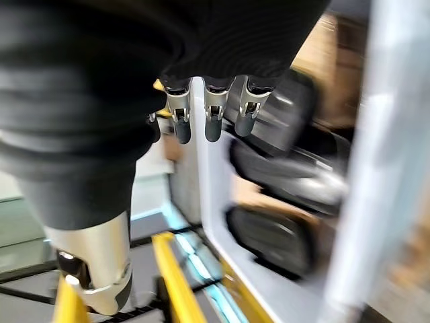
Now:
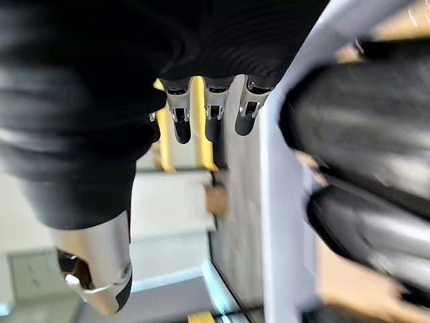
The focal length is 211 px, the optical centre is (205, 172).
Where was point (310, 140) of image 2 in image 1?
[231, 108]
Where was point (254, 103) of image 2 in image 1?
on the gripper
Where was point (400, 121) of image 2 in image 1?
[270, 104]
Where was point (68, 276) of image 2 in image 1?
on the gripper
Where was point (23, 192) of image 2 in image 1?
on the gripper
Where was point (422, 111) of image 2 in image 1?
[278, 100]
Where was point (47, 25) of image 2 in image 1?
on the gripper
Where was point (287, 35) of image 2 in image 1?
on the gripper
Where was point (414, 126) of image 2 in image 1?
[275, 108]
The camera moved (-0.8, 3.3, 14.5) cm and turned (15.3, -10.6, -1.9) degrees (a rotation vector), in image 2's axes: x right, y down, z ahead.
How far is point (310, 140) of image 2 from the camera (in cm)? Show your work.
In image 1: (231, 108)
Lens distortion: small
With the camera's turn undone = (231, 108) rotated by (-15.3, 10.6, 1.9) degrees = (271, 167)
Disparity in x = 271 - 310 = -39 px
Pixels from centre = 271 - 205 = 66 px
Depth = (focal length * move right - pixels from centre * move ahead) / disparity = (211 * (-0.8) - 66 * 14.5) / (-39) = (-168.8 - 957) / (-39) = -1125.8 / (-39) = 28.9 cm
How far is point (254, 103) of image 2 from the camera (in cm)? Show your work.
In image 1: it moves with the camera, so can't triangulate
Depth ≈ 13.2 cm
